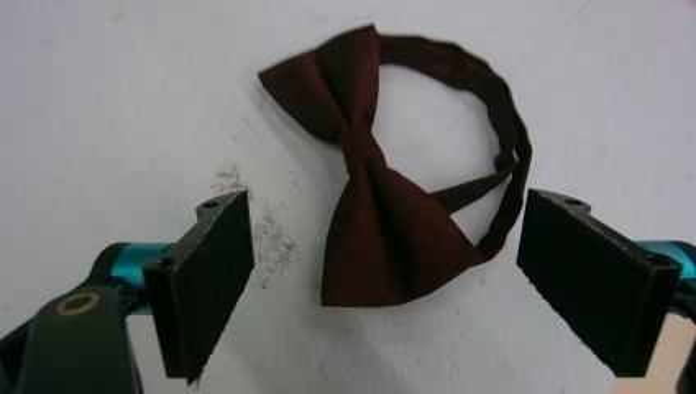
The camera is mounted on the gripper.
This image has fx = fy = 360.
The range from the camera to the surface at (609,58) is 20.0 cm.
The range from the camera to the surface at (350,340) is 13.6 cm.
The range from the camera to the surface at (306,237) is 14.7 cm.
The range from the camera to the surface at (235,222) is 9.3 cm.
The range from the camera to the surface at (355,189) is 13.4 cm.
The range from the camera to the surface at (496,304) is 14.7 cm.
